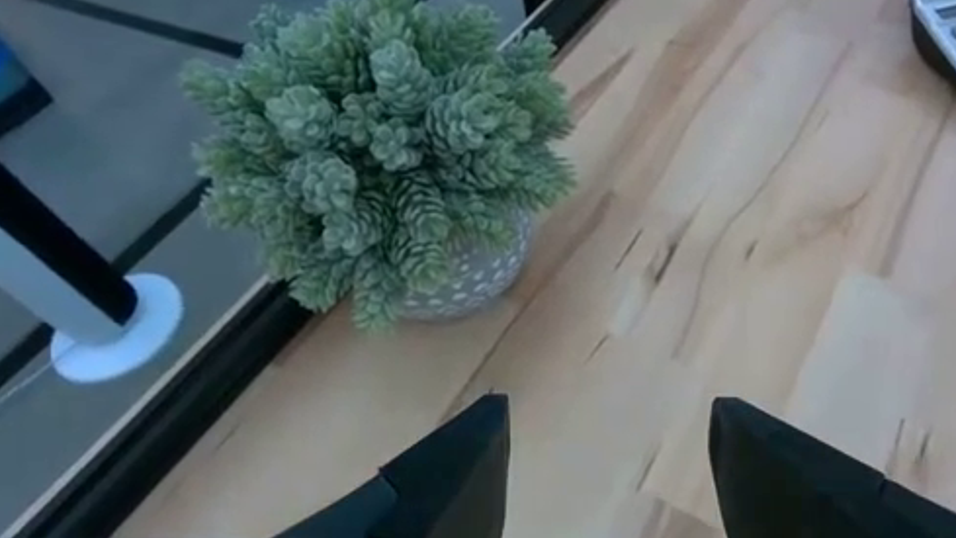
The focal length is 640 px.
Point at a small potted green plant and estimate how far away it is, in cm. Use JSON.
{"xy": [380, 159], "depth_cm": 22.4}
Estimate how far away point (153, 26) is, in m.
2.518
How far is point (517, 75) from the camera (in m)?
0.264
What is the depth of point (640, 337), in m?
0.303
